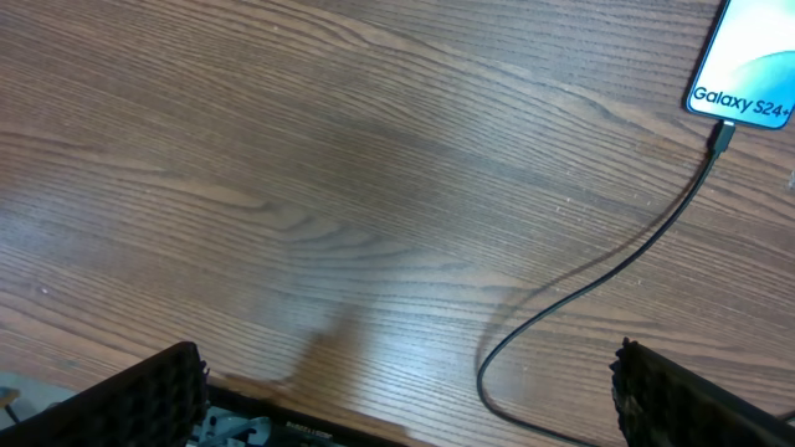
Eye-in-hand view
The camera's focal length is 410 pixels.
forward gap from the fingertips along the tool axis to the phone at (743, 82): 24 centimetres
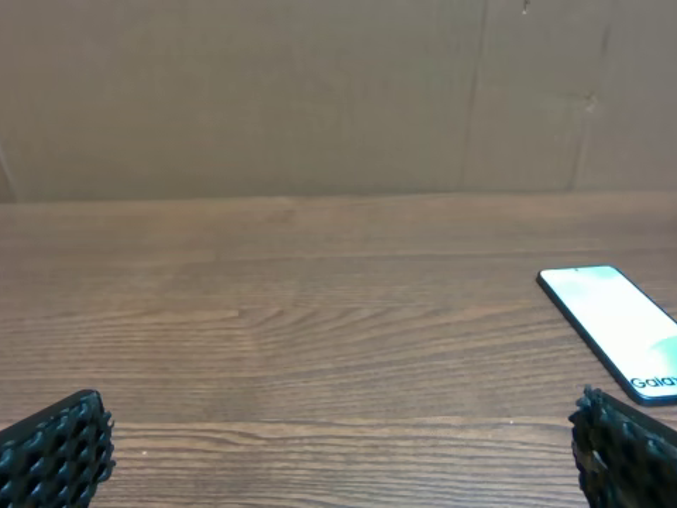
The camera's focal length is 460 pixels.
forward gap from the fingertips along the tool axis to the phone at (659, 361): 19 centimetres
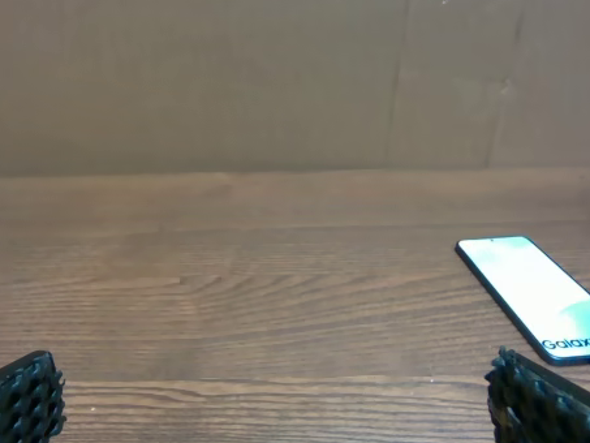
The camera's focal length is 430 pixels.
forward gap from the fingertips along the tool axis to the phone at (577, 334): 18 centimetres
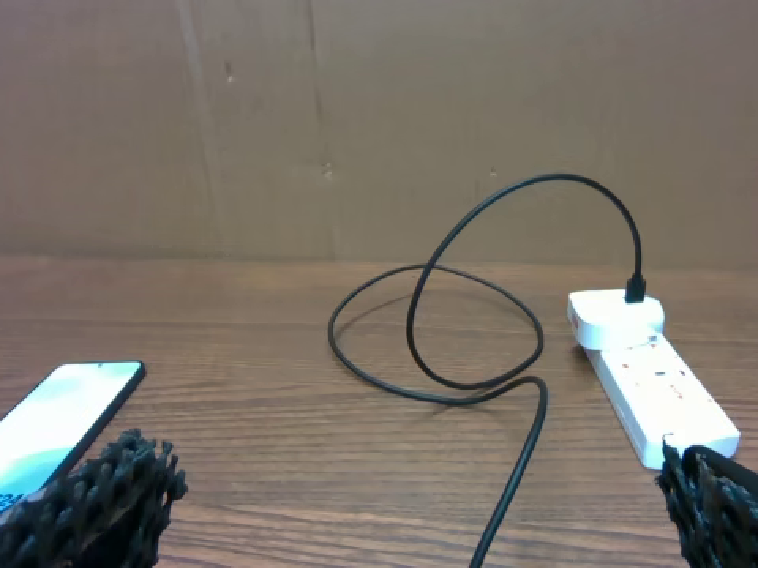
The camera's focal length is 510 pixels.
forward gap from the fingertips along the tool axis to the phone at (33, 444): 20 centimetres
